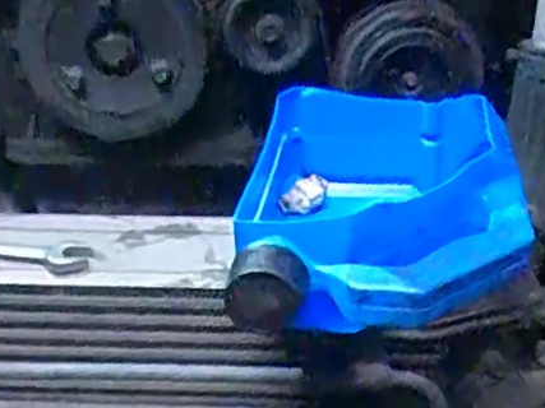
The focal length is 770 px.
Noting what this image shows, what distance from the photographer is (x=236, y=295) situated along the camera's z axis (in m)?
0.390

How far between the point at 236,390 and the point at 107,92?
0.256 m

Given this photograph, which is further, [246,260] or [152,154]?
[152,154]

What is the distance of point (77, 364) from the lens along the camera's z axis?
483mm

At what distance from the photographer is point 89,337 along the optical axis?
1.577ft

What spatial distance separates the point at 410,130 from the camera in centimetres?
55.0

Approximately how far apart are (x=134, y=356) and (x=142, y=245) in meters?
0.075

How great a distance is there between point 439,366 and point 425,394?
0.022 metres

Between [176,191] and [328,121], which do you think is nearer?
[328,121]

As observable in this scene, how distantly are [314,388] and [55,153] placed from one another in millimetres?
323

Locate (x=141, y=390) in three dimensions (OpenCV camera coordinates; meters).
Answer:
(-0.084, 0.119, 0.489)

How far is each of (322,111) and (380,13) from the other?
11.3cm

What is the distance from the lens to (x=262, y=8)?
1.985 ft

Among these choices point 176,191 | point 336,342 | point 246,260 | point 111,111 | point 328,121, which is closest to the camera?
point 246,260

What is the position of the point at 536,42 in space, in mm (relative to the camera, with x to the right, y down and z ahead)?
(198, -121, 585)

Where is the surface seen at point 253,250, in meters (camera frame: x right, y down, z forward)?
(-0.010, 0.023, 0.388)

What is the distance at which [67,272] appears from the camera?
0.477 metres

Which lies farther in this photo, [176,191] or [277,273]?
[176,191]

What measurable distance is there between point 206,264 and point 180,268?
0.055ft

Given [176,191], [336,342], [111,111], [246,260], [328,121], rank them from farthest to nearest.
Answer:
[176,191] → [111,111] → [328,121] → [336,342] → [246,260]

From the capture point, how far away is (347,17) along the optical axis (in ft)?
2.008

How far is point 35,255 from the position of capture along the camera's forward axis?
49.9cm

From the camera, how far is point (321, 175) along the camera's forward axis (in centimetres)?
57.1
